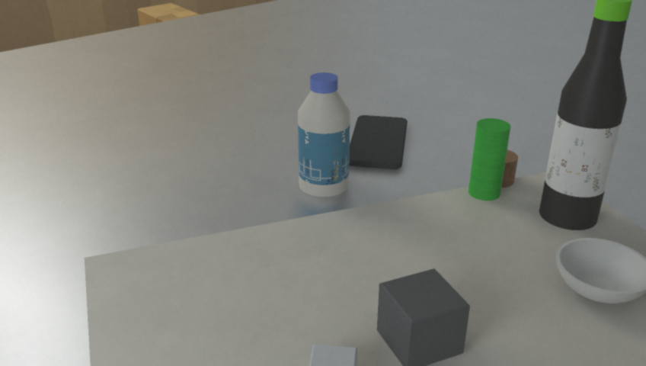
> Judging from the image, how far is the bottle located at (324, 139) from the cylinder located at (489, 158)? Answer in a sentence.
It's about 18.0 centimetres.
> How much distance lies between the block located at (422, 318) and pixel (43, 233), point to point? Tell me briefly.
~41.1 centimetres
> What's the range from the camera to pixel (359, 80)? Answer in a sentence.
The camera is 106.8 centimetres from pixel (359, 80).
> Check the photo: how much farther is the cylinder located at (489, 158) than the block located at (422, 318)? Answer in a sentence.
That's about 22.3 centimetres.
> camera to the bottle located at (324, 139) distance pls
Answer in a sentence.
Its depth is about 70.4 centimetres.
